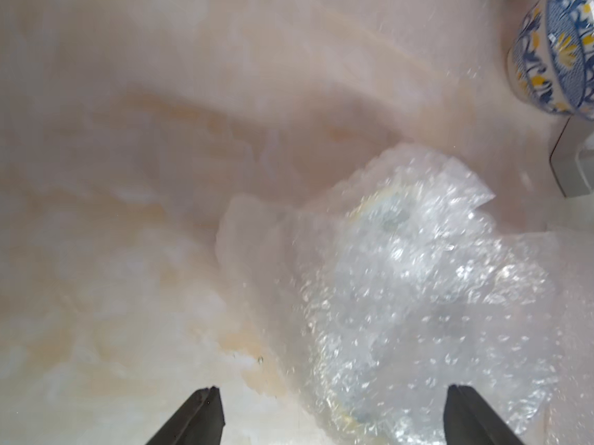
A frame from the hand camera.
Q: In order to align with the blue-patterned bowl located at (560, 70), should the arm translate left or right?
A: Right, that's it.
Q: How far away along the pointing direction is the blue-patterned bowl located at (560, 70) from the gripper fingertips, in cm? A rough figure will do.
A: The blue-patterned bowl located at (560, 70): 23 centimeters.
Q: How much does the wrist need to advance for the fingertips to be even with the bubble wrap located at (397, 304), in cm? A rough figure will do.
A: It's 6 centimeters.
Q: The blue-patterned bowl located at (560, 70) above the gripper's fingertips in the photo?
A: Yes.
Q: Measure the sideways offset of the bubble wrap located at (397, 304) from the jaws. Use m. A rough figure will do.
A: 0.03 meters right, approximately.
